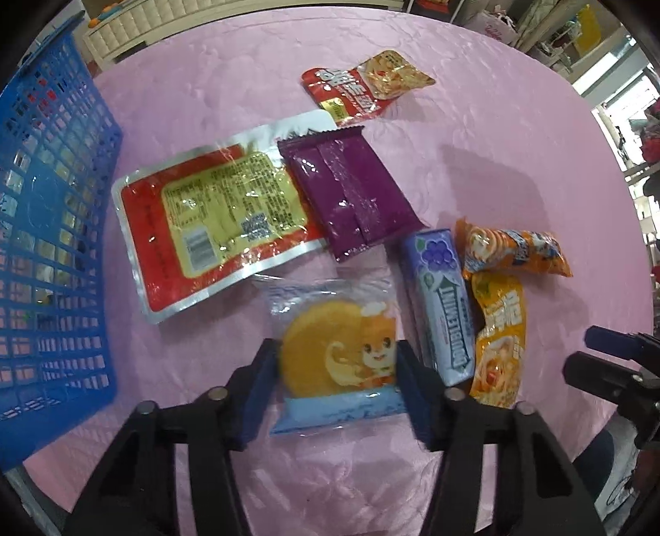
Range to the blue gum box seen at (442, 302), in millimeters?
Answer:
About 99 millimeters
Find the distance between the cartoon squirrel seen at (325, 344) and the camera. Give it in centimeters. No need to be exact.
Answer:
About 9 centimeters
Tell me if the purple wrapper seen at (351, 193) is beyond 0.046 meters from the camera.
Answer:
Yes
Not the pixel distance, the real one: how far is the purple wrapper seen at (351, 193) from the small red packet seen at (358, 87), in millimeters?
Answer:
About 88 millimeters
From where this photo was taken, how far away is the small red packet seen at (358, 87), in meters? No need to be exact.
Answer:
About 0.14 meters
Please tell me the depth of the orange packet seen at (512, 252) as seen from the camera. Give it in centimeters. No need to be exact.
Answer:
About 11 centimeters
